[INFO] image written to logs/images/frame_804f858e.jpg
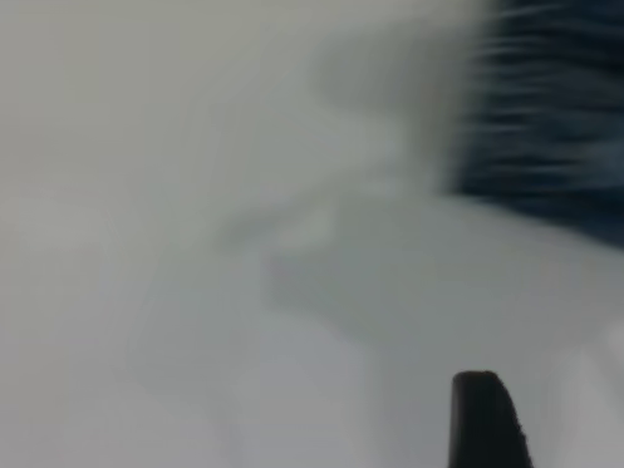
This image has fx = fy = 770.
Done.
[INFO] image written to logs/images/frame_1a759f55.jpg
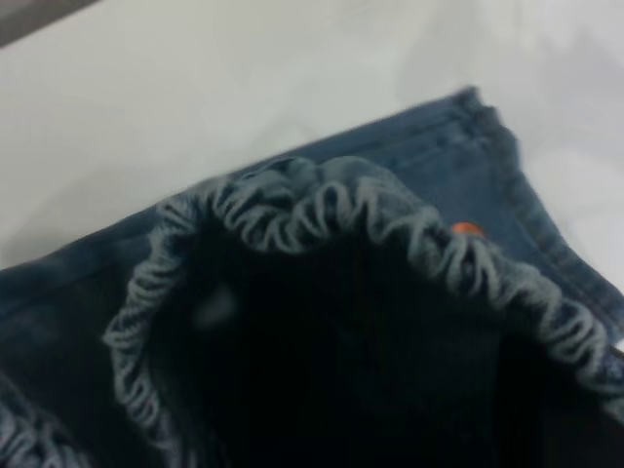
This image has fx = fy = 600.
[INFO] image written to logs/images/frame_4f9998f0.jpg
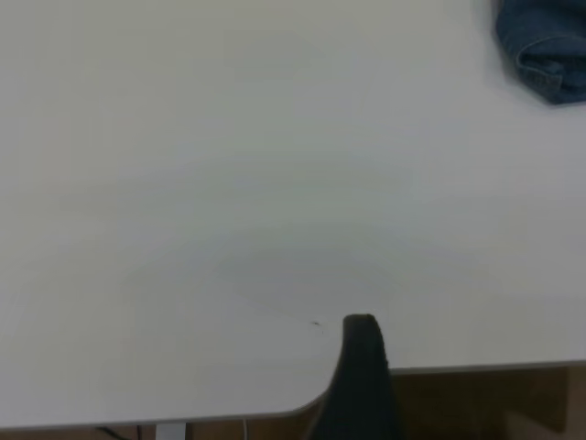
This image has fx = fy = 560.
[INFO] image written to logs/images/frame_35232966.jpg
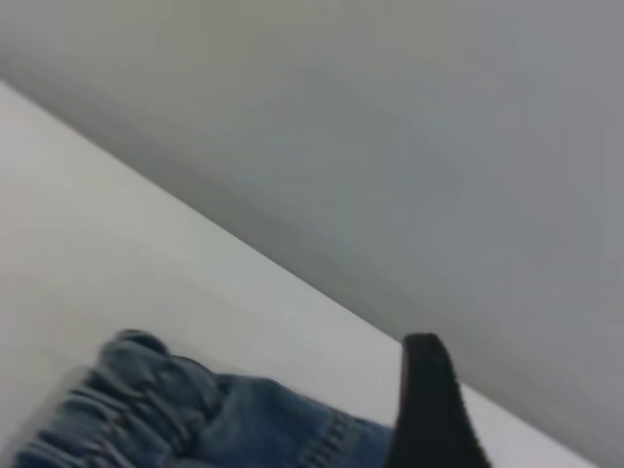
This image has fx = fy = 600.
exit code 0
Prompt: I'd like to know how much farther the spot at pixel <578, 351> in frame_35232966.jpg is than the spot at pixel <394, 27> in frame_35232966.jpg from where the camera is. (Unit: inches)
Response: Just about 5.1 inches.

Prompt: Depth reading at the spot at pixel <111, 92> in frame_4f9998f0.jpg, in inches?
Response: It's roughly 19.8 inches from the lens.

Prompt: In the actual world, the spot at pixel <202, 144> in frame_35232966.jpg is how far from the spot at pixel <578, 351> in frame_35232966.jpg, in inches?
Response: Best guess: 12.7 inches.

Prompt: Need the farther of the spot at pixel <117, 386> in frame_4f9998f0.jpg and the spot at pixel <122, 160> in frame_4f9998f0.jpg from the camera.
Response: It would be the spot at pixel <122, 160> in frame_4f9998f0.jpg.

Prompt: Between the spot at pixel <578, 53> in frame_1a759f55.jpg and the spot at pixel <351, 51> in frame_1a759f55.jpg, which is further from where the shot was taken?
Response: Probably the spot at pixel <578, 53> in frame_1a759f55.jpg.

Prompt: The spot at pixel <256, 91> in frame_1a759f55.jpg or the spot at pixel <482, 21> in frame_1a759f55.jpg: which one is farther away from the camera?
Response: The spot at pixel <482, 21> in frame_1a759f55.jpg lies farther out.

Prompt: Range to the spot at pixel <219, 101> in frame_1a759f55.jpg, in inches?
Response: I'd estimate 12.9 inches.

